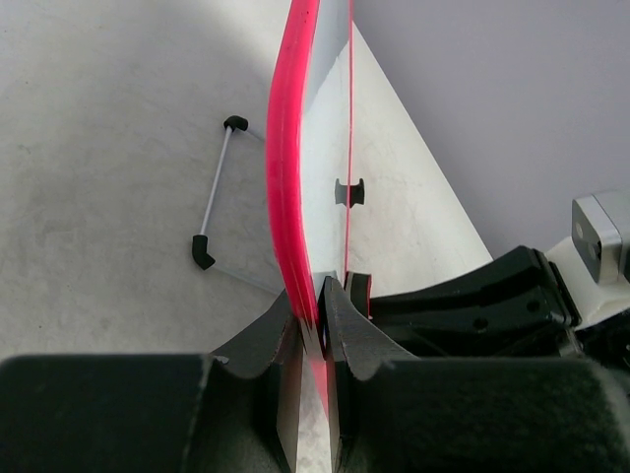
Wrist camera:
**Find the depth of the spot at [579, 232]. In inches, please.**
9.0 in.

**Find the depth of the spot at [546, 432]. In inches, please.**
1.2 in.

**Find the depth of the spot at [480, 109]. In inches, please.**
27.4 in.

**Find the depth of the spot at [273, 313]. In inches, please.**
4.1 in.

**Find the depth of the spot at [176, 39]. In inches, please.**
13.8 in.

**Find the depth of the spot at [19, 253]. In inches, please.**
8.1 in.

